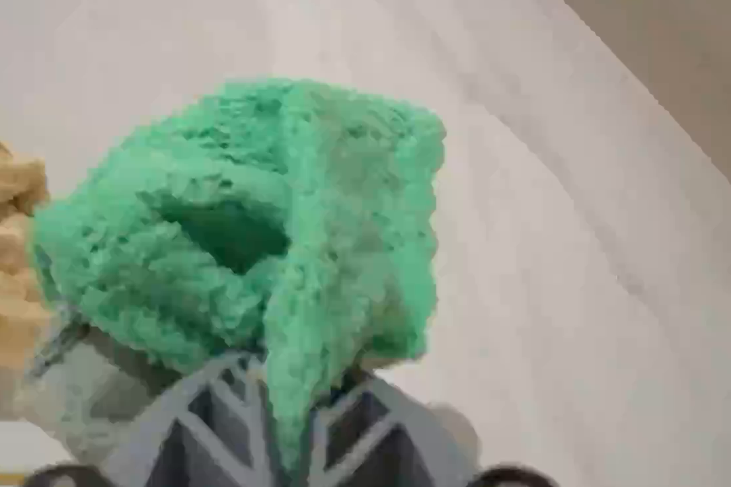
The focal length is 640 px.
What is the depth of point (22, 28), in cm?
21.6
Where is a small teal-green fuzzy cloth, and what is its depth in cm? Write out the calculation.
Position in the image: (265, 218)
Opposite edges: (135, 130), (424, 335)
Size in pixels = √((424 − 135)² + (335 − 130)²) = 354 px
True size ≈ 6.3 cm
Depth = focal length × true size / size in pixels = 640 × 6.3 / 354 = 11.4 cm
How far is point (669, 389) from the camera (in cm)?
35.8
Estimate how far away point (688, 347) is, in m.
0.405
